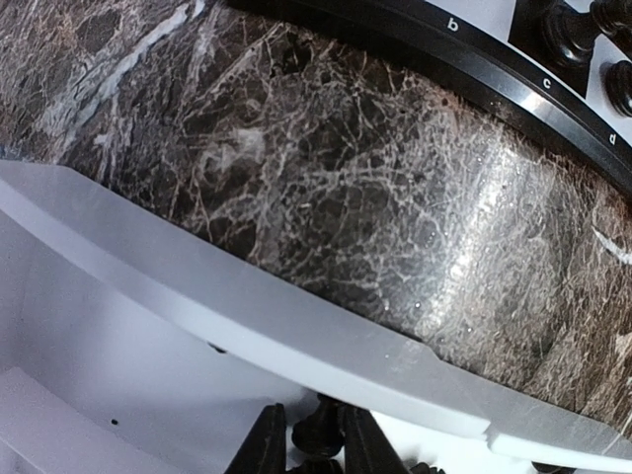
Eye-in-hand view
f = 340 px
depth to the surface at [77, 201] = 6.4 centimetres
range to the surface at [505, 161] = 9.1 centimetres
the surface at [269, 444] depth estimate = 6.7 centimetres
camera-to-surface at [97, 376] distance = 9.2 centimetres
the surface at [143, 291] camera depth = 5.0 centimetres
